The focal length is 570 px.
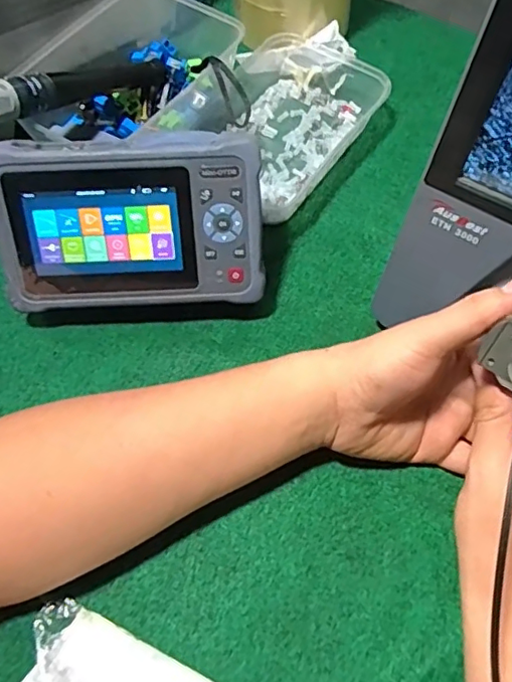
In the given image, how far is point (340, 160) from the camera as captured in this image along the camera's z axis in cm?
46.7

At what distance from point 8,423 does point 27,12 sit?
0.993ft

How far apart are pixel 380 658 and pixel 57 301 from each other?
0.29 metres

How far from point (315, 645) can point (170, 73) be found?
0.45 meters

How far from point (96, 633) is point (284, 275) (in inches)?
10.09

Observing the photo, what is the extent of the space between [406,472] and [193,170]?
22.7cm

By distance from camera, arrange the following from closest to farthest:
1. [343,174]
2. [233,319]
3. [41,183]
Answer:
1. [41,183]
2. [233,319]
3. [343,174]

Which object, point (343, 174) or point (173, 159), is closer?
point (173, 159)

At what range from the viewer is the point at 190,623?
1.049ft

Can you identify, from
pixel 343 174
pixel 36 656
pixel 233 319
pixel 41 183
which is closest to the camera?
pixel 36 656

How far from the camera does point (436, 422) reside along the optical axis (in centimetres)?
34.3

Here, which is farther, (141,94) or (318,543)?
(141,94)

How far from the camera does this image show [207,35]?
51.2cm

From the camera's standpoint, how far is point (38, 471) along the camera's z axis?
0.28 meters

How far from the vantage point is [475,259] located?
31.3 cm

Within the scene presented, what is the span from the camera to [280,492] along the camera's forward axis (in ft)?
1.15

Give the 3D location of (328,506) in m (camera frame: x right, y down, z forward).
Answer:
(0.044, 0.099, 0.346)

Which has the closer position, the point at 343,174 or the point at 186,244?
the point at 186,244

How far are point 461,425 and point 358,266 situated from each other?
5.55 inches

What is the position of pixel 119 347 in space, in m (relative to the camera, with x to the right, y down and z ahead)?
(-0.093, 0.004, 0.392)

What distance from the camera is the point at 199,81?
488mm

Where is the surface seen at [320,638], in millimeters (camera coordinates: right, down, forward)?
(35, 161, 315)

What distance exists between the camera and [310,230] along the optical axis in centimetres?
43.8
